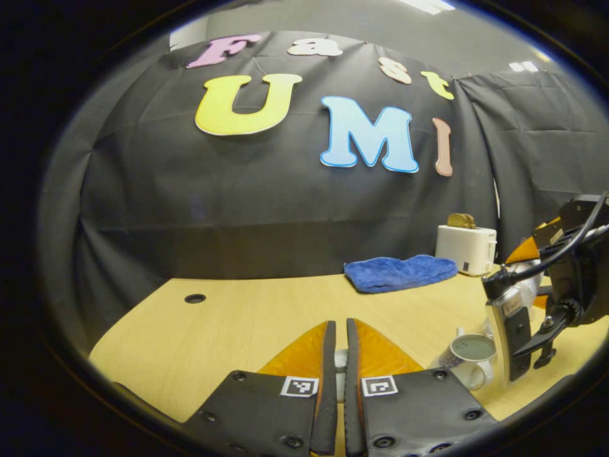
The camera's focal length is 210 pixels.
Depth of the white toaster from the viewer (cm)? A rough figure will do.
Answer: Roughly 50 cm
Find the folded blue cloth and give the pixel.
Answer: (401,273)
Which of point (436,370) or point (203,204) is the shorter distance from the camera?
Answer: Point (436,370)
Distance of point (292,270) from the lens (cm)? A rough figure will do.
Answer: Roughly 62 cm
